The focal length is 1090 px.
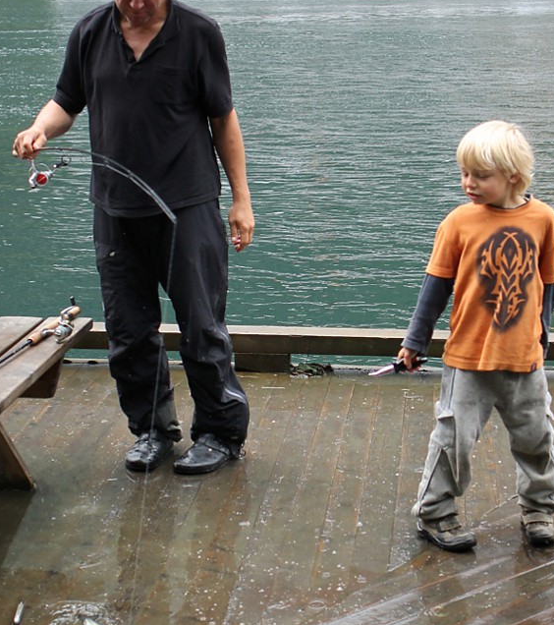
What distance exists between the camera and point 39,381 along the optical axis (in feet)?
13.6

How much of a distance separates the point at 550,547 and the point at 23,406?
246cm

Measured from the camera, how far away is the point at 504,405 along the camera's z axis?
3.52 m

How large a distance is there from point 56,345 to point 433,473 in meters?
1.46

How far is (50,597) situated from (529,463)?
1.61 meters

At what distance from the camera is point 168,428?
437cm

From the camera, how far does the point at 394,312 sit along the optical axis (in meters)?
9.82

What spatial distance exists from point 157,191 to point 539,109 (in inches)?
740

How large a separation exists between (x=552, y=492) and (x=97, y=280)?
8.02 meters

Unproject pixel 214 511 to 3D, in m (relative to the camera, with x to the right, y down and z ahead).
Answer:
(-0.22, 0.71, 3.91)

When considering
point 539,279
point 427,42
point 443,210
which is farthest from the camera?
point 427,42

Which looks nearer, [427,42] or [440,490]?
[440,490]

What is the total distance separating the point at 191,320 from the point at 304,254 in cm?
779

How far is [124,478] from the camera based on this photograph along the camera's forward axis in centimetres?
420

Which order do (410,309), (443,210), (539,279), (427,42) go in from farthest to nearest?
1. (427,42)
2. (443,210)
3. (410,309)
4. (539,279)

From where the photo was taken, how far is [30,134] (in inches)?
147

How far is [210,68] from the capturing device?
3786 millimetres

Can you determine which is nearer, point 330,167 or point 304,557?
point 304,557

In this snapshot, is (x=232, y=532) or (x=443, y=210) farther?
(x=443, y=210)

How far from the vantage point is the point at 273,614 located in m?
3.24

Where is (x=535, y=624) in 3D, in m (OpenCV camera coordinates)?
(0.75, 0.90, 3.16)

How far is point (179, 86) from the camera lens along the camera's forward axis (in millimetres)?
3788

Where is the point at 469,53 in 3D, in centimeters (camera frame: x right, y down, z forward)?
(557, -751, 3187)
